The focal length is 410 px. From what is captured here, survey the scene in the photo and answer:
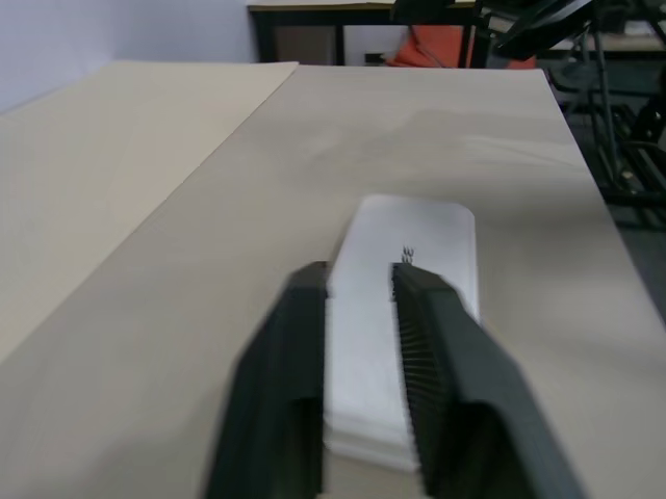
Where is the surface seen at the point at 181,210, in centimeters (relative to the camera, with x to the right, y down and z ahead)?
(-12.9, -3.6, 35.2)

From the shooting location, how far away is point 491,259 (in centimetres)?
27.4

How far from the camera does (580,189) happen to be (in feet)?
1.111

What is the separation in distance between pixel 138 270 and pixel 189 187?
11.6cm

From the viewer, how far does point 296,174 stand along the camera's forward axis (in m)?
0.386

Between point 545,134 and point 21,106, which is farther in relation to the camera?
point 21,106

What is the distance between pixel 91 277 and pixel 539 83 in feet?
1.914

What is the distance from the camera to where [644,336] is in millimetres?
221

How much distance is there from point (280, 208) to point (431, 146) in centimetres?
17.7

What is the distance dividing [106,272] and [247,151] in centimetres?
20.0

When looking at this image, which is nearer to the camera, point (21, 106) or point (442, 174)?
point (442, 174)

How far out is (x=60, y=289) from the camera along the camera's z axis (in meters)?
0.282

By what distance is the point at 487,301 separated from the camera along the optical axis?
0.243 m

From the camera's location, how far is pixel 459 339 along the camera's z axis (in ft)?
0.220

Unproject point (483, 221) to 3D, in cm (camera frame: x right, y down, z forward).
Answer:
(11.3, -2.3, 30.8)

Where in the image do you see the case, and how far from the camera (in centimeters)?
[415,250], 25.9 centimeters

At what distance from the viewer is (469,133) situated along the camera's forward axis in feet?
1.421

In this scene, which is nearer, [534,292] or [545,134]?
[534,292]
